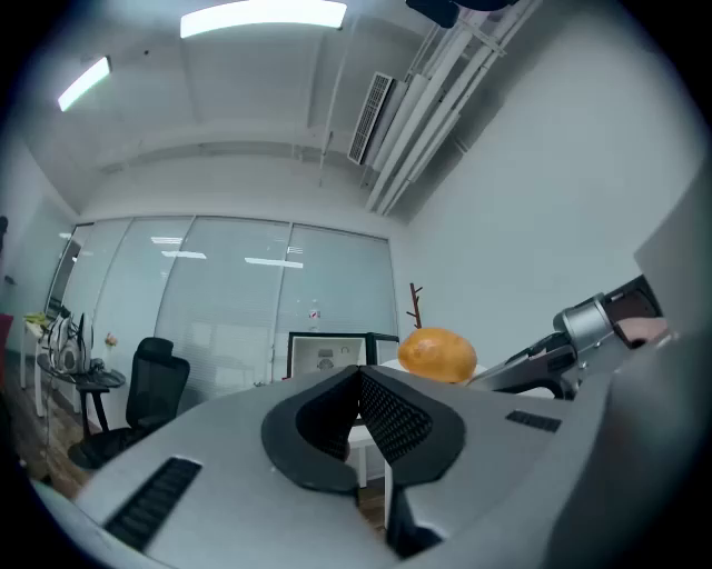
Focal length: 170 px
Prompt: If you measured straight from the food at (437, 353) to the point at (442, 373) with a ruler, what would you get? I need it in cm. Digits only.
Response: 2.4

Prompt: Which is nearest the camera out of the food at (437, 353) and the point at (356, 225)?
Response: food at (437, 353)

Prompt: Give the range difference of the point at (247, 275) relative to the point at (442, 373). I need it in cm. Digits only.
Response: 111.3

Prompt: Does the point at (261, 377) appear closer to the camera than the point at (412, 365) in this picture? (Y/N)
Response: N

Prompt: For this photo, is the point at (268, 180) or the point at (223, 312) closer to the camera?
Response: point at (223, 312)

